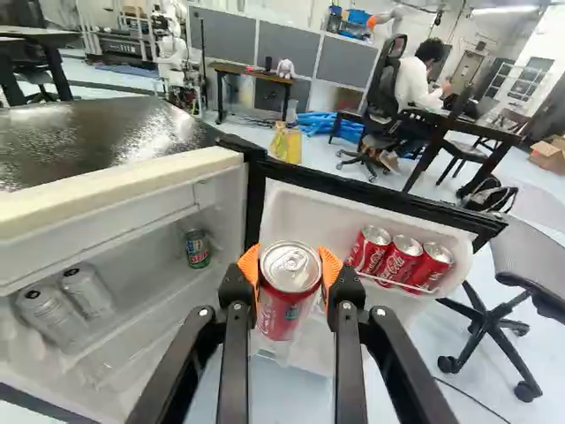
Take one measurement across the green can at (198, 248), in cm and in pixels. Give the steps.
True size ~ 6.7 cm
Endpoints: (185, 250), (210, 247)
Apparent size = sqrt((210 - 185)**2 + (250 - 247)**2) = 25 px
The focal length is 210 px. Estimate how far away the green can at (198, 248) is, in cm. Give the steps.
Depth = focal length * true size / apparent size = 210 * 6.7 / 25 = 56.3 cm
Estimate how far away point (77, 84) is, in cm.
311.5
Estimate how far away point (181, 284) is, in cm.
58.8
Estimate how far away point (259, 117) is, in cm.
335.1
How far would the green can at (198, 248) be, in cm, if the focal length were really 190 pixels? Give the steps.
Depth = focal length * true size / apparent size = 190 * 6.7 / 25 = 50.9 cm
